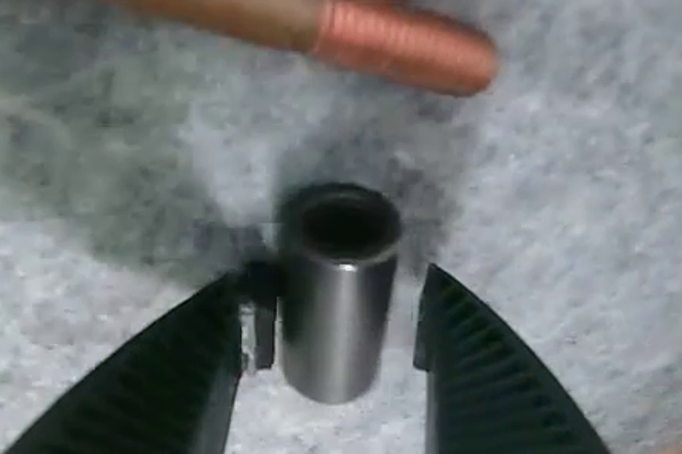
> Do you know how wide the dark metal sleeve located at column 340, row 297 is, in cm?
Approximately 1.7 centimetres
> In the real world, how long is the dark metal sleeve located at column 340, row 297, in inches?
Approximately 1.4 inches
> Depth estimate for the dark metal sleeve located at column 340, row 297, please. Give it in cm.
Approximately 9.8 centimetres
